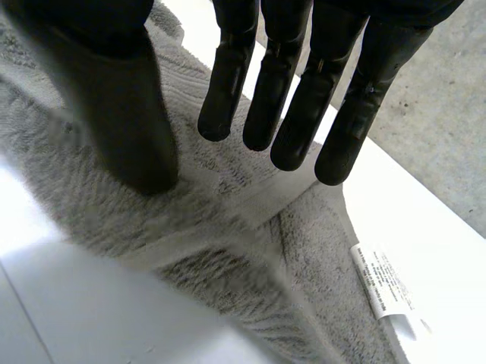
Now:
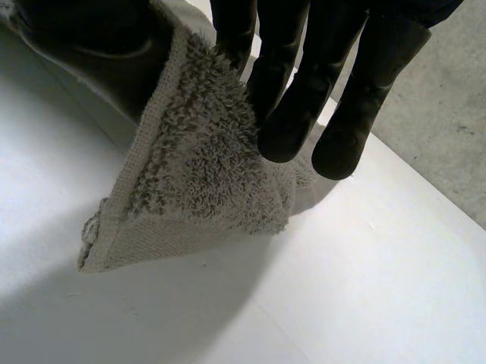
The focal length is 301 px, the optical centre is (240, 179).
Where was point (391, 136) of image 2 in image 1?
[439, 182]
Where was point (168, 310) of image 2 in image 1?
out of view
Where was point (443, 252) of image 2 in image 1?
out of view
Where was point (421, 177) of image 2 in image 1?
[479, 236]
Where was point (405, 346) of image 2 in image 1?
out of view
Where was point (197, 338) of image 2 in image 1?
out of view
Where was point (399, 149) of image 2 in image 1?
[450, 199]
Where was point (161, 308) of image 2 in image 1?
out of view
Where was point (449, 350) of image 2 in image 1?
out of view
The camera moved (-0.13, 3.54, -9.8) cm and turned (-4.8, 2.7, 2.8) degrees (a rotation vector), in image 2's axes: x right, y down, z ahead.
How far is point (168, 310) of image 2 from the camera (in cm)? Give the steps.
Same point in image 1: out of view, so can't triangulate
Depth by eye ≈ 12.9 cm
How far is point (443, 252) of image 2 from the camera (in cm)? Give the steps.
Same point in image 1: out of view, so can't triangulate
Depth by eye ≈ 34.6 cm
